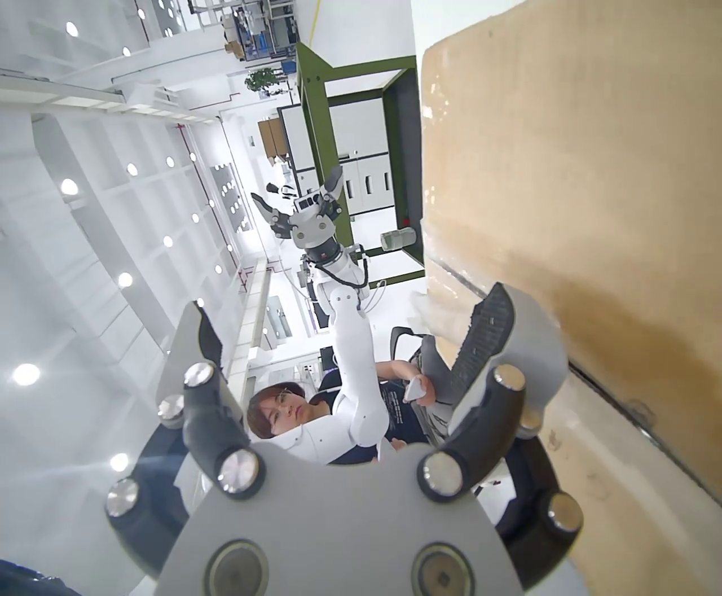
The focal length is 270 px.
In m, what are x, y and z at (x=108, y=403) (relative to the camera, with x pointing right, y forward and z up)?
(-3.505, 3.764, -1.683)

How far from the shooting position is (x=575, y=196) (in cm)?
7.9

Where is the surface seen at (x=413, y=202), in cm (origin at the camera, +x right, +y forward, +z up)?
(27.8, 113.1, 36.6)

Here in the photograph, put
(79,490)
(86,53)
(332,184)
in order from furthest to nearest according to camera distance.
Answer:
(86,53), (79,490), (332,184)

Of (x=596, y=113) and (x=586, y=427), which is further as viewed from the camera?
(x=586, y=427)

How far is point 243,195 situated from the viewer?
633.6cm

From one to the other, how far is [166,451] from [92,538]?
204.83 inches

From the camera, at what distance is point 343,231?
83.6cm

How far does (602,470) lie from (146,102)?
6.745 meters

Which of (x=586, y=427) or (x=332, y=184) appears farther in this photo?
(x=332, y=184)

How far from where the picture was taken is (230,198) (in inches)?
254.02

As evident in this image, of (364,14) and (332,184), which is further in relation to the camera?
(364,14)

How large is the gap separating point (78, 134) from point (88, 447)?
14.912ft

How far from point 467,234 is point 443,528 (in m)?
0.132

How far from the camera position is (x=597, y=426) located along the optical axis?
93 mm

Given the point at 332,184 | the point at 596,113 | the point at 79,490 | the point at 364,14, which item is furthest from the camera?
the point at 79,490

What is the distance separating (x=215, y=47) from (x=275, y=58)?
3.437ft

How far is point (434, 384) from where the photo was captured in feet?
2.490

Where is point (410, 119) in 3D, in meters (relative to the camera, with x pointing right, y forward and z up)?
(0.223, 0.921, 0.595)

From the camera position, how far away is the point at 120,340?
13.468ft

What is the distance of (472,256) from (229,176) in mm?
7264

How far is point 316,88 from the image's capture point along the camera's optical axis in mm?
697

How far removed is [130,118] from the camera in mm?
4774
